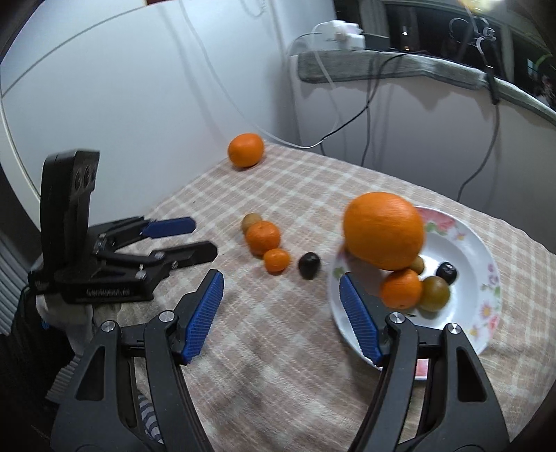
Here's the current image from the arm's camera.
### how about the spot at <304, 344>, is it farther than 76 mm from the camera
yep

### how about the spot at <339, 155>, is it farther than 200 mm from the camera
yep

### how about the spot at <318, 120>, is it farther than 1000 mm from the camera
nope

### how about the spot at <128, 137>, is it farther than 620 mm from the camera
nope

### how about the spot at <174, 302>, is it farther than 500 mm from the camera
nope

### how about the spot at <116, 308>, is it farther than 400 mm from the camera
nope

